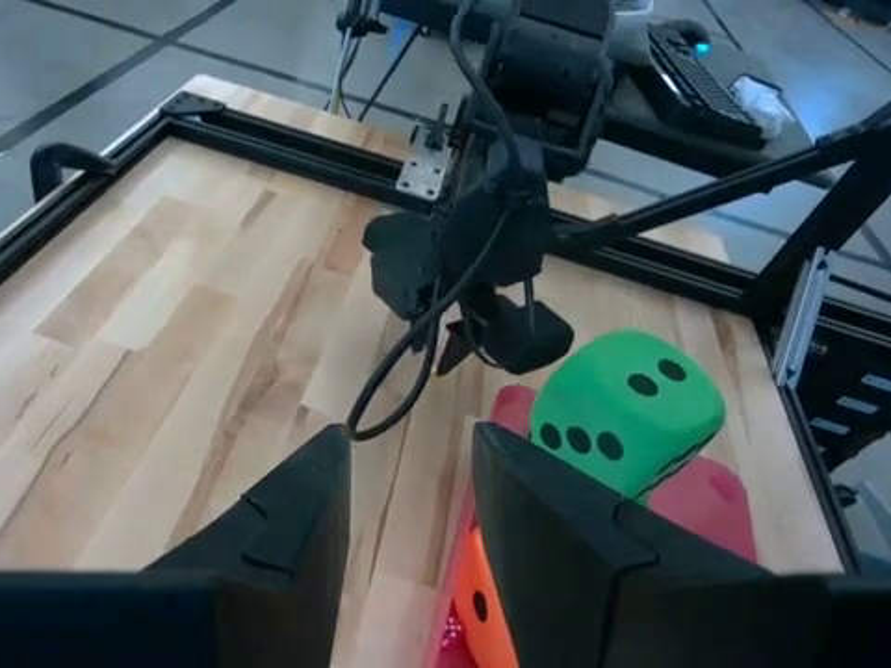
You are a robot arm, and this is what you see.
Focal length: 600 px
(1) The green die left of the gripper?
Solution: Nope.
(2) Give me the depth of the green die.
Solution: 30.8 centimeters.
